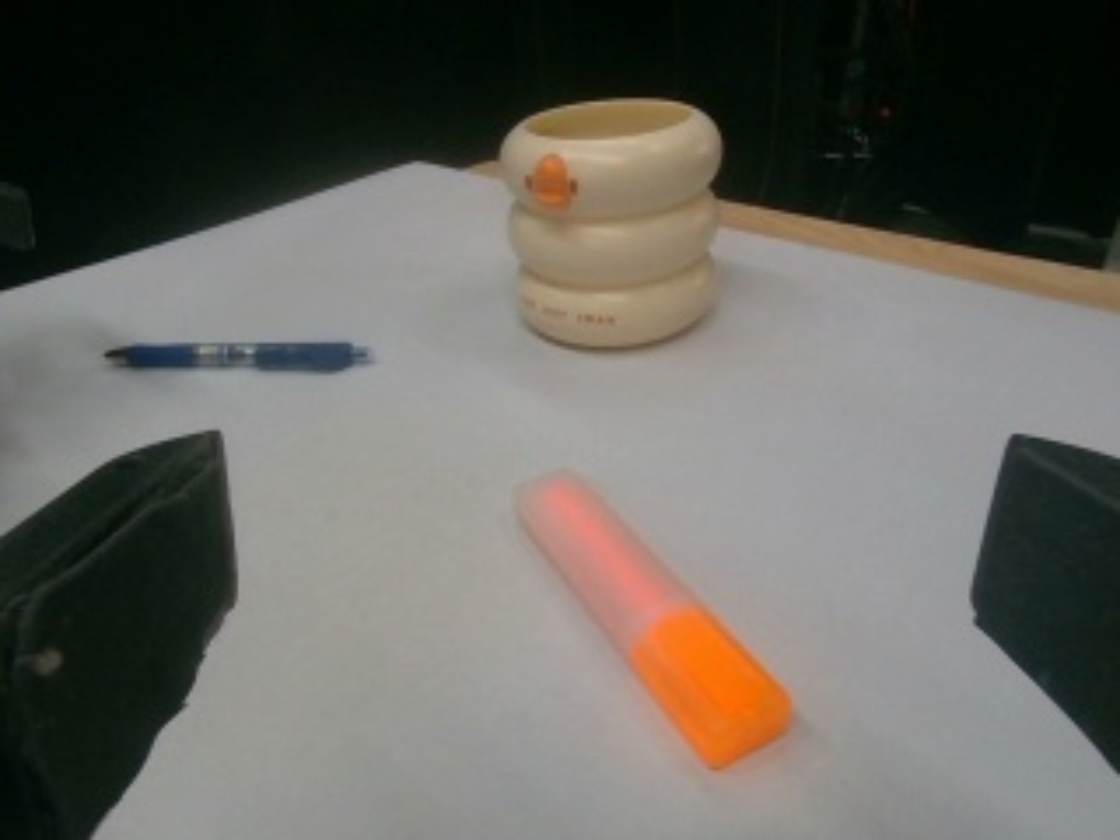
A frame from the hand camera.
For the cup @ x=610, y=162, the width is 0.095 m.
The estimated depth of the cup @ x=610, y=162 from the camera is 0.318 m.
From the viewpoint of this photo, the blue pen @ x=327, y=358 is 0.378 m away.
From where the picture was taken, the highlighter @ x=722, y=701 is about 0.184 m away.
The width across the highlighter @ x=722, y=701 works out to 0.025 m.
